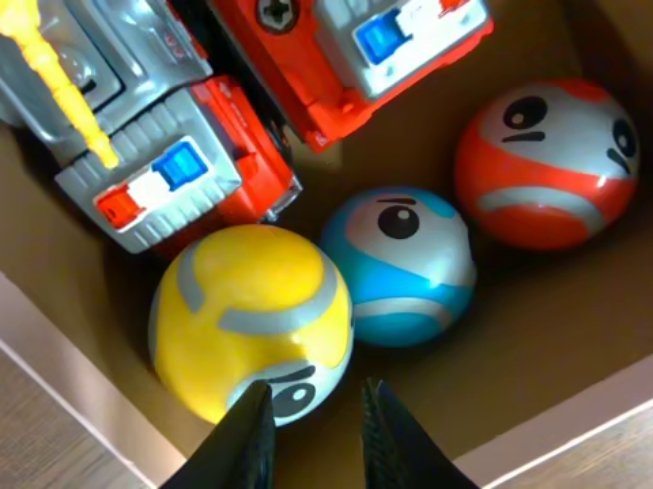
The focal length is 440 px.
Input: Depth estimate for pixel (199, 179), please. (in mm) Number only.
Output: 108
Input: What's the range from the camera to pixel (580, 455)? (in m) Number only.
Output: 0.251
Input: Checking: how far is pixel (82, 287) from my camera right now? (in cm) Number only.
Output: 11.3
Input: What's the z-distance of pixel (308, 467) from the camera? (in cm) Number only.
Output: 14.4
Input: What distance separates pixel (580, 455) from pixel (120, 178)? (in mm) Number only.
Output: 278
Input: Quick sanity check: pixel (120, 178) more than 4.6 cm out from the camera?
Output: yes
